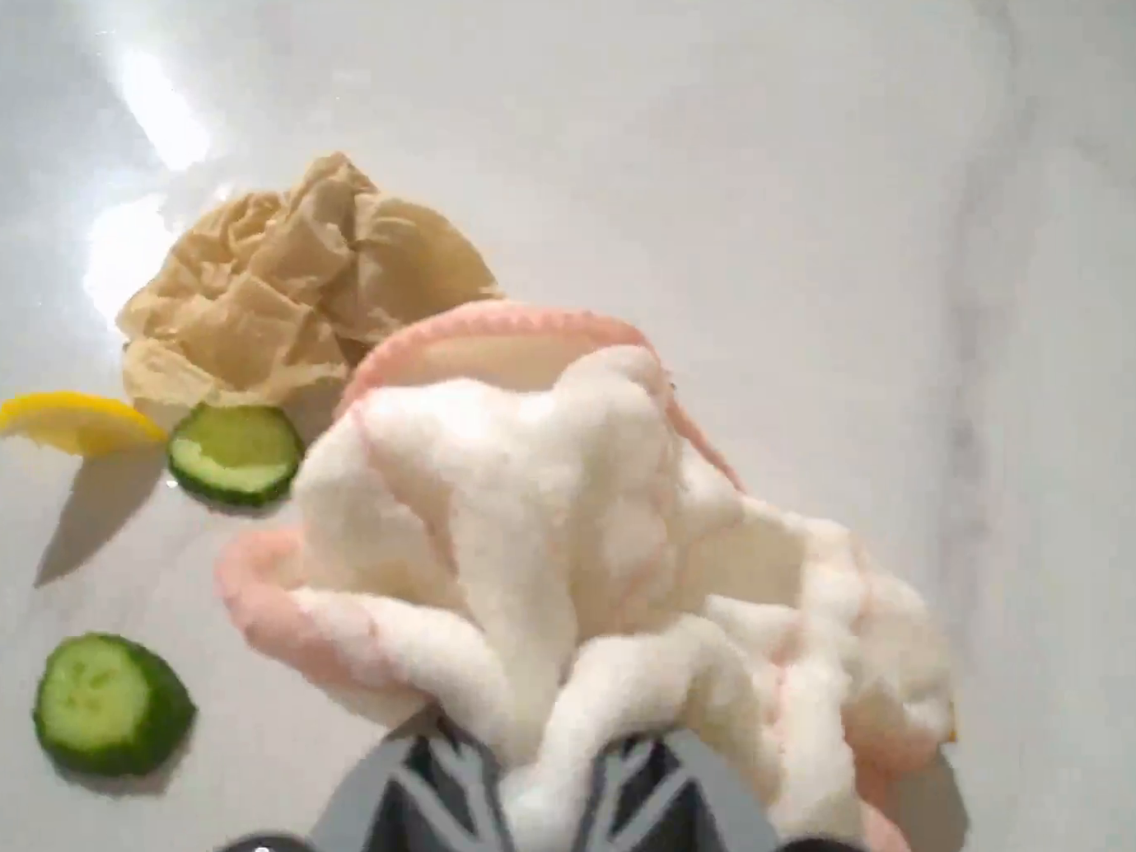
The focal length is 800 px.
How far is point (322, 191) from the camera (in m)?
0.18
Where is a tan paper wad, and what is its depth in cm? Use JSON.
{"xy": [301, 298], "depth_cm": 17.6}
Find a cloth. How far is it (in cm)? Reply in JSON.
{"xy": [539, 562], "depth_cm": 9.7}
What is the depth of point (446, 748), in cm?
9.0
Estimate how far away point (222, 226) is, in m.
0.19
